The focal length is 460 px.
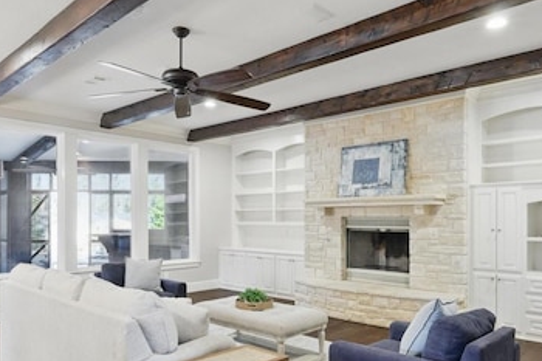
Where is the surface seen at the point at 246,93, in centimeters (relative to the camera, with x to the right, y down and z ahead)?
(-31, -109, 606)

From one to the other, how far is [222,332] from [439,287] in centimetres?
274

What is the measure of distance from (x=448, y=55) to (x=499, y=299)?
2849 mm

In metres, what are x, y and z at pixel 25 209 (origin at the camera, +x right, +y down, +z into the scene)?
(-3.92, 0.50, 7.22)

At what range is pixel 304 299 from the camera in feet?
21.9

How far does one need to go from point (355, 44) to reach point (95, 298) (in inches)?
112

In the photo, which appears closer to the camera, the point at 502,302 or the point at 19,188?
the point at 502,302

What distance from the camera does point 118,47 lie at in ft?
14.6

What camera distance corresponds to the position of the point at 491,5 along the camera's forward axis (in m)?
3.25

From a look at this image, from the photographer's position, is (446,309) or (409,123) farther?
(409,123)

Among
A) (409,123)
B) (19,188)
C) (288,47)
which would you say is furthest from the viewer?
(19,188)

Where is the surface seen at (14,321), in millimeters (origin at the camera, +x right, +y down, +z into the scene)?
(-2055, 1138, 3533)

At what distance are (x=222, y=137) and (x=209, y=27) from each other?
163 inches

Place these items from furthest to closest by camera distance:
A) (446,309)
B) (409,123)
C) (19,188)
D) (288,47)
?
(19,188)
(409,123)
(288,47)
(446,309)

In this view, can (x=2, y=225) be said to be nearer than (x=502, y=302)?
No

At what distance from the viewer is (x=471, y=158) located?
18.4 ft

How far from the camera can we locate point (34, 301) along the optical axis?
3243mm

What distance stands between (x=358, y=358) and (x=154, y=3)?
2.95 m

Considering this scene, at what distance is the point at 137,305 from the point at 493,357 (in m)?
2.05

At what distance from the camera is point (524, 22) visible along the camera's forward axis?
12.9ft

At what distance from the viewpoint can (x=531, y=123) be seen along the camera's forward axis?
5609 millimetres

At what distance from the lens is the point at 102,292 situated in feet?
9.09

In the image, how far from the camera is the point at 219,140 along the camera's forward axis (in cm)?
881
